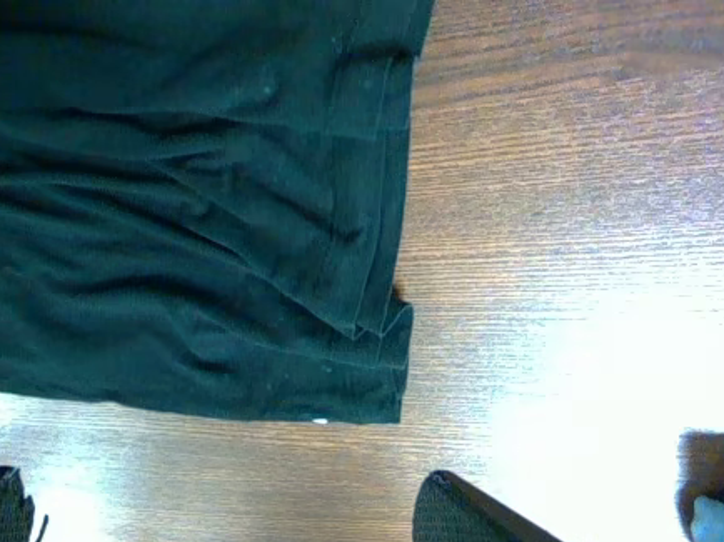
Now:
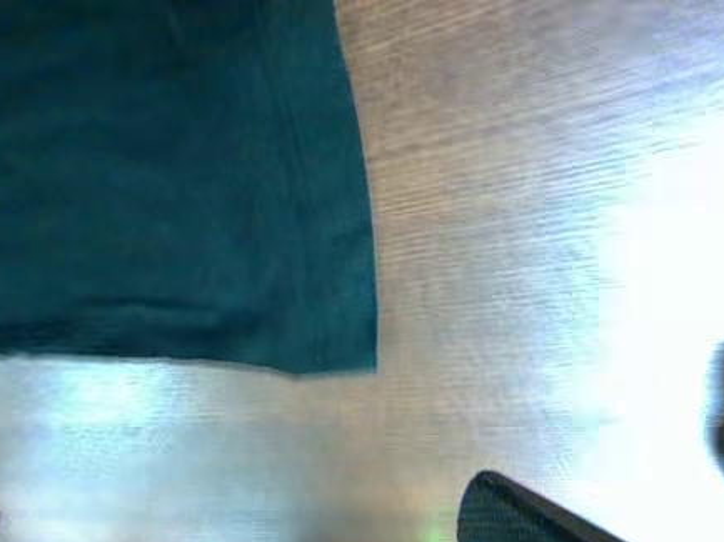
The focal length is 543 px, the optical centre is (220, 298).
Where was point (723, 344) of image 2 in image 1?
[689, 427]
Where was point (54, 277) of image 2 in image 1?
[198, 300]
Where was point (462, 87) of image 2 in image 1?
[543, 222]
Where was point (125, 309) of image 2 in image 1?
[250, 335]
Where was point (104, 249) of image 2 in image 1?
[252, 284]
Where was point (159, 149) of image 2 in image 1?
[324, 220]
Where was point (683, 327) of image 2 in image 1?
[664, 410]
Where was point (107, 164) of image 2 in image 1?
[280, 223]
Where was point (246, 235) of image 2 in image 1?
[369, 293]
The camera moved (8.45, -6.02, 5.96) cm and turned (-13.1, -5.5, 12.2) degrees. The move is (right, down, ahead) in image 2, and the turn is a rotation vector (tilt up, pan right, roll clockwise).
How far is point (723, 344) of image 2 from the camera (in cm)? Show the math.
In image 1: (689, 427)
Lens distortion: small
Corrected for the turn = (689, 427) rotated by (13.1, 5.5, -12.2) degrees = (789, 192)
Shift in y = 192 - 344 = -152 px
Pixels from centre = 192 - 298 = -106 px
Depth = (focal length * move down - pixels from centre * move ahead) / shift = (543 * (-6.02) - (-106) * 5.96) / (-152) = (-3268.86 - (-631.76)) / (-152) = -2637.1 / (-152) = 17.3 cm
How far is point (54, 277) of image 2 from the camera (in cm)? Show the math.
In image 1: (198, 300)
Lens distortion: small
Corrected for the turn = (198, 300) rotated by (13.1, 5.5, -12.2) degrees = (238, 174)
Shift in x = 238 - 54 = 184 px
Pixels from centre = 238 - 220 = 18 px
Depth = (focal length * move right - pixels from centre * move ahead) / shift = (543 * 8.45 - 18 * 5.96) / 184 = (4588.35 - 107.28) / 184 = 4481.07 / 184 = 24.4 cm
